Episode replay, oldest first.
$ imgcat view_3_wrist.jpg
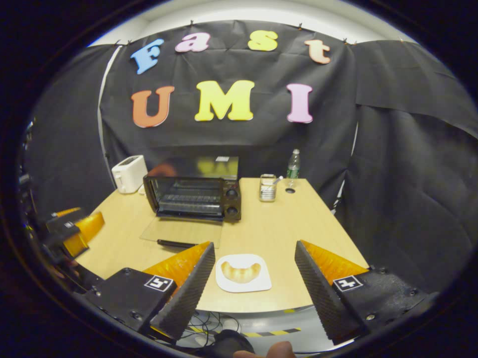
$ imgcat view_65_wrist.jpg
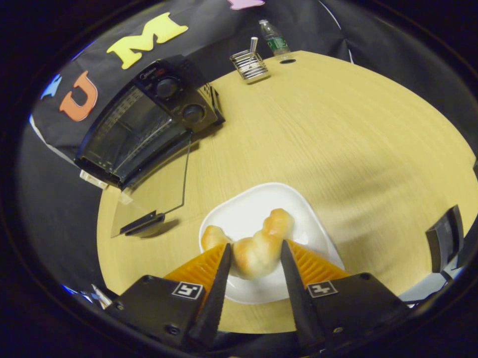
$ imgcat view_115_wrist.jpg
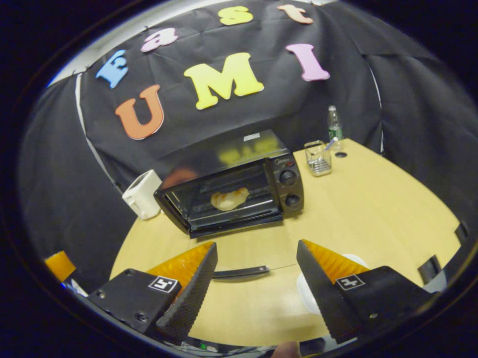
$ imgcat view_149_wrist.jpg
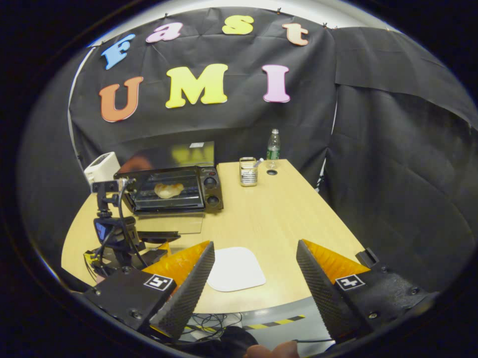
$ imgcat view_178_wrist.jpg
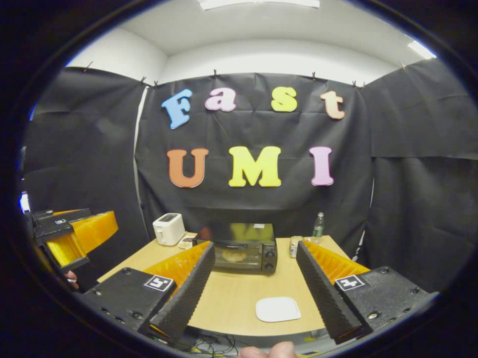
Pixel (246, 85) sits 106.2 centimetres from the camera.
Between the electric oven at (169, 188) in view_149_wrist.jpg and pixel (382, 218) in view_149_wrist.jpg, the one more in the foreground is the electric oven at (169, 188) in view_149_wrist.jpg.
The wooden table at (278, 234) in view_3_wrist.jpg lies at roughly 50.8 centimetres from the camera.
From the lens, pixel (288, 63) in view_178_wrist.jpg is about 105.9 centimetres away.
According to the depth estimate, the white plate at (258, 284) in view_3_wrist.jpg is 31.8 centimetres from the camera.
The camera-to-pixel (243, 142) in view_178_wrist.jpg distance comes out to 109.1 centimetres.
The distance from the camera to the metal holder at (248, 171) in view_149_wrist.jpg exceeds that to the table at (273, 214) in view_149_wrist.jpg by 15.4 centimetres.
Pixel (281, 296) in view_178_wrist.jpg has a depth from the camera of 41.7 centimetres.
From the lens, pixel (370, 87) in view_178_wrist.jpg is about 79.1 centimetres away.
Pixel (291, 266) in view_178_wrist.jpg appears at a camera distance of 61.8 centimetres.
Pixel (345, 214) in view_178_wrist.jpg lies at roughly 99.9 centimetres from the camera.
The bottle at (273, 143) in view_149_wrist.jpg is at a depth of 78.0 centimetres.
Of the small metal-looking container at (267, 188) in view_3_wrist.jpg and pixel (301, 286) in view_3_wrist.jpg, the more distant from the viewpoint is the small metal-looking container at (267, 188) in view_3_wrist.jpg.
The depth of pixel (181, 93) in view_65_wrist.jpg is 22.0 centimetres.
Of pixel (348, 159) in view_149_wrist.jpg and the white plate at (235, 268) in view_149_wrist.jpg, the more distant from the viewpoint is pixel (348, 159) in view_149_wrist.jpg.
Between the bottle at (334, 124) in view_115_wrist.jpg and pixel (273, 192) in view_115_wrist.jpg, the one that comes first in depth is pixel (273, 192) in view_115_wrist.jpg.
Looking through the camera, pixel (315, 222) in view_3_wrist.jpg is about 55.4 centimetres away.
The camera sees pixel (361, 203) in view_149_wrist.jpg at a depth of 77.0 centimetres.
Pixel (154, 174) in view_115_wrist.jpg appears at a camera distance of 69.9 centimetres.
